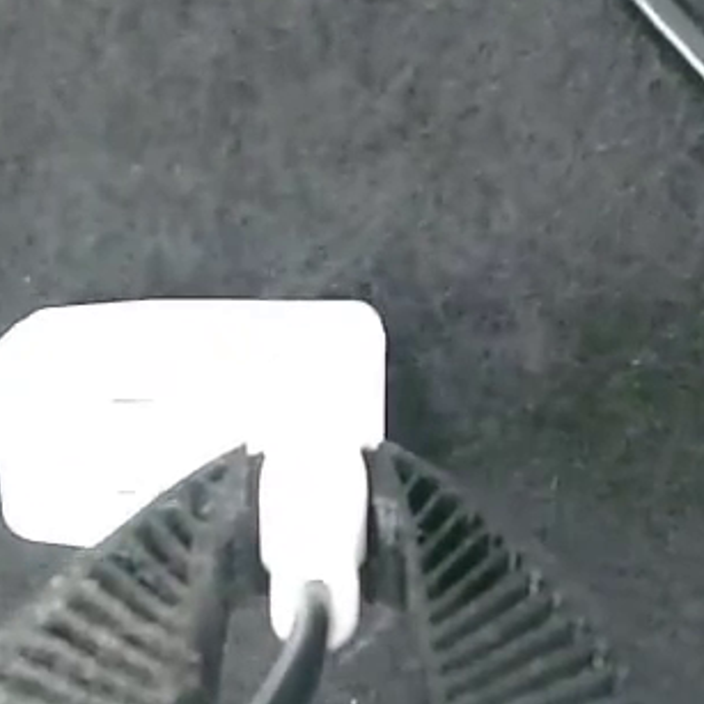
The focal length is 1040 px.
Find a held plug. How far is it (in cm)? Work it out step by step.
Position in the image: (310, 544)
Opposite edges: (260, 544), (363, 544)
Apparent size = 363 - 260 = 103 px
Physical size ≈ 1.2 cm
Depth = focal length × physical size / apparent size = 1040 × 1.2 / 103 = 12.1 cm
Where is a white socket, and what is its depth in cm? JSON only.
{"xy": [180, 411], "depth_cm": 13.2}
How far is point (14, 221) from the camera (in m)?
0.145
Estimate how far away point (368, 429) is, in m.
0.129
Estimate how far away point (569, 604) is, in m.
0.098
